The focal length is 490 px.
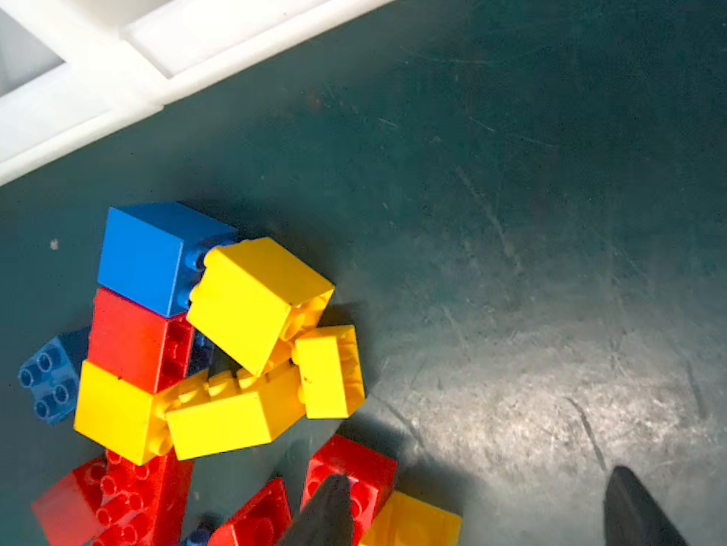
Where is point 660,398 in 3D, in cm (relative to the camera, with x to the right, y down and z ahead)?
(10.9, 4.3, 16.7)

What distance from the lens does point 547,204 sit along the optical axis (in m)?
0.174

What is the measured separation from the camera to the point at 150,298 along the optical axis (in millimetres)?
226

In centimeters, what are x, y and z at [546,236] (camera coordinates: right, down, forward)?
(7.0, -1.3, 17.6)

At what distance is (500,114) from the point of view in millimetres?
176

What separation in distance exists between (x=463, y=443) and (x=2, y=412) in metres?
0.268

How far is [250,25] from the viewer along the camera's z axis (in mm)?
177

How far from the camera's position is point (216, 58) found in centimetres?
18.7

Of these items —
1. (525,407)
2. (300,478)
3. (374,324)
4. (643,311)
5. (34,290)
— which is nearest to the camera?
(643,311)

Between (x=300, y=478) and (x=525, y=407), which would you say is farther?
(x=300, y=478)

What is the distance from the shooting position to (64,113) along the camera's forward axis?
222 mm

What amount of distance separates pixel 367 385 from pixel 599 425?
9.8 centimetres

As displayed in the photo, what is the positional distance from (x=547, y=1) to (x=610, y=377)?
0.132 meters

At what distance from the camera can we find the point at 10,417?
329 millimetres

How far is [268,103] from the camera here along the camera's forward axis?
22.2 centimetres

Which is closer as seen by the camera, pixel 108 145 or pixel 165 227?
pixel 165 227

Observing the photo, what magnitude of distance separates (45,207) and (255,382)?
16.0 cm

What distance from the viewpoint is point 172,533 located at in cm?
27.8

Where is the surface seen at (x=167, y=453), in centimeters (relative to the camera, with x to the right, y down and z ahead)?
(-8.5, 7.5, 25.7)

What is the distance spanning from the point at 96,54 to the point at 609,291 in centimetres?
20.0

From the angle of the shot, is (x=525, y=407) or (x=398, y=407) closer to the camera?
(x=525, y=407)

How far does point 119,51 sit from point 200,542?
20.7 centimetres

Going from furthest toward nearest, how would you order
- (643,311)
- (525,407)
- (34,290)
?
1. (34,290)
2. (525,407)
3. (643,311)
